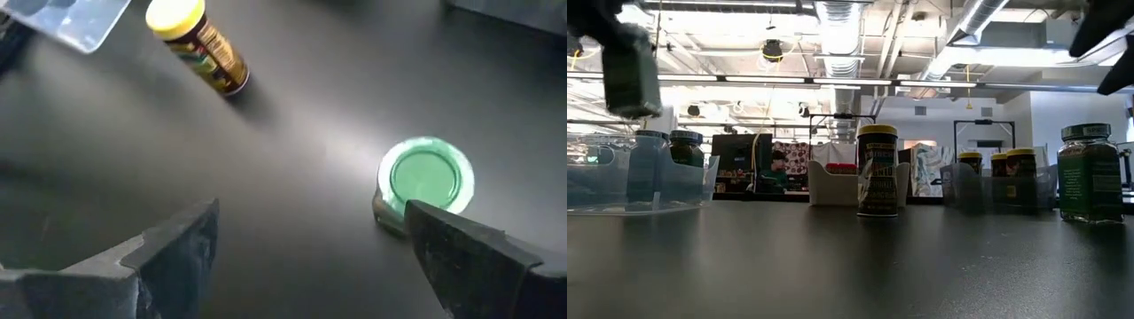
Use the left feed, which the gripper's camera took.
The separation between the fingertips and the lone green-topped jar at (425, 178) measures 67 mm.
